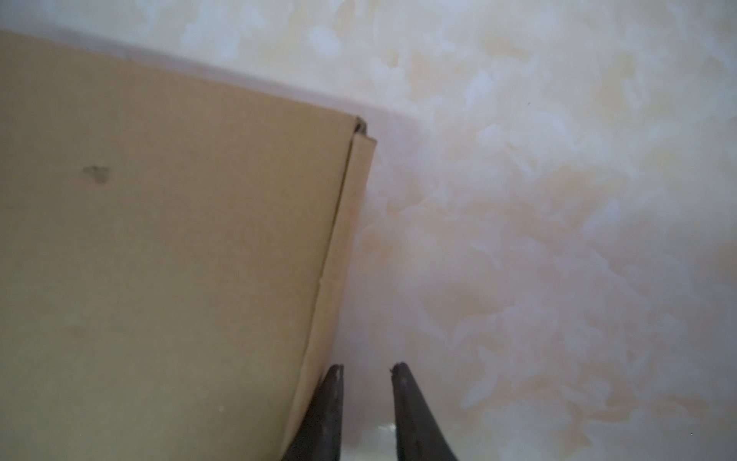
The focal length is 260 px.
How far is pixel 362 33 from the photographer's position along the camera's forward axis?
122 millimetres

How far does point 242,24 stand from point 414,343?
15.8 cm

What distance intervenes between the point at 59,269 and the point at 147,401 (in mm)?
52

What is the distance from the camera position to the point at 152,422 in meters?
0.084

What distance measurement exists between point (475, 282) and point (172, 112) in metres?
0.136

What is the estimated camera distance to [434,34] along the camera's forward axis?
0.406ft

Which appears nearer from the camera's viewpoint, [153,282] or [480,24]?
[153,282]

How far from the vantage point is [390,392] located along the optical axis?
0.369ft

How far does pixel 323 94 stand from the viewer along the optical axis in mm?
120

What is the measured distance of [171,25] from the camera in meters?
0.118

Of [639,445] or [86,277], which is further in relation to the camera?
[639,445]

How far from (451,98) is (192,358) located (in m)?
0.144

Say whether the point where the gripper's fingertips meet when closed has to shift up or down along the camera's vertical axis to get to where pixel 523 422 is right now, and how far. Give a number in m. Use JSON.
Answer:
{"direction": "down", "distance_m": 0.029}

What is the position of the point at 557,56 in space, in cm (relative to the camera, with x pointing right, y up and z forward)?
(9.4, 8.0, 12.6)

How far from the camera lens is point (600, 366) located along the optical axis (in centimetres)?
11.7

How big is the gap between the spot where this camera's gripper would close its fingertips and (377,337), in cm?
2.1

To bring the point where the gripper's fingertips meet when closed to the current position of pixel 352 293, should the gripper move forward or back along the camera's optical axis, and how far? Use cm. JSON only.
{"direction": "forward", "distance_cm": 2.0}

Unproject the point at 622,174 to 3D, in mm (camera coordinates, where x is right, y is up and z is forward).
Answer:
(123, 26, 124)

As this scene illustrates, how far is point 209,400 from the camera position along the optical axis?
0.277 ft

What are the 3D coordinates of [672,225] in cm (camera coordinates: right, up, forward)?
(14.6, 0.3, 12.3)

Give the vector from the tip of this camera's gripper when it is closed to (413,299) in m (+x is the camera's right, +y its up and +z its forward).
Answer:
(0.022, 0.022, 0.021)

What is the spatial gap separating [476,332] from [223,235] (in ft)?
0.363

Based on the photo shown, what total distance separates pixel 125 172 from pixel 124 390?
0.069 meters

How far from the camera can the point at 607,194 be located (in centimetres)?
12.3

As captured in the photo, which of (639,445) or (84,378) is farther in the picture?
(639,445)
